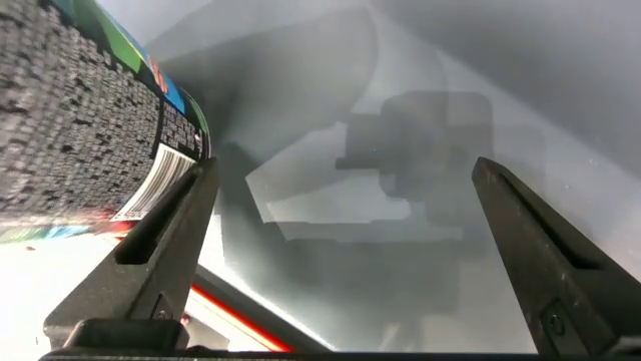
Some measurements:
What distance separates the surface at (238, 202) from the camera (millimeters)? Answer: 140 mm, roughly.
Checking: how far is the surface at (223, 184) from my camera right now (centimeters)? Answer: Maybe 14.1 cm.
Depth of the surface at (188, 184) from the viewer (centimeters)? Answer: Depth: 10.6 cm.
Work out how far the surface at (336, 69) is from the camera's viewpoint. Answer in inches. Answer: It's 5.9 in away.
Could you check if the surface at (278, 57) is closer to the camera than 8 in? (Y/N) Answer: Y
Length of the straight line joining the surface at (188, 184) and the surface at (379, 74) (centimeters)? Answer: The distance is about 9.7 cm.
